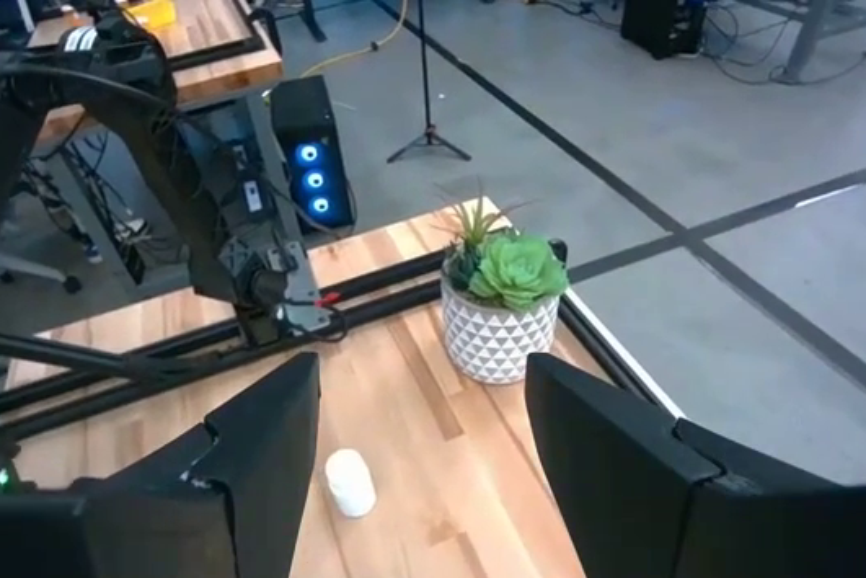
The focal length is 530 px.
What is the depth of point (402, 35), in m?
4.012
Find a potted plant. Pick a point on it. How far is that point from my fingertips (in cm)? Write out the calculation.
Where the fingertips would meet: at (436, 380), depth ≈ 10.9 cm
Potted plant: at (504, 280), depth ≈ 54.5 cm
Forward = object depth − fingertip depth = 54.5 − 10.9 = 43.6 cm
Right of the fingertips ≈ 11.3 cm
Down from the fingertips ≈ -2.9 cm
Straight-line distance = √(forward² + right² + down²) = √(43.6² + 11.3² + (-2.9)²) = 45.1 cm
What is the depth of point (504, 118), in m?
2.897
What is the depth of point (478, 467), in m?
0.560
